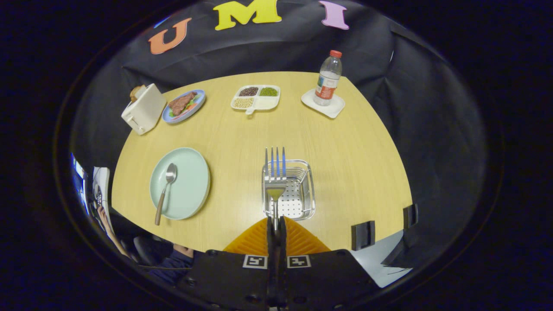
camera depth of the white square coaster at (322,104): 405 millimetres.
depth at the wooden table at (354,142): 356 millimetres.
the point at (338,197) z-depth: 279 millimetres.
3D distance between the wooden table at (354,142) and the white square coaster at (322,104): 173 millimetres.
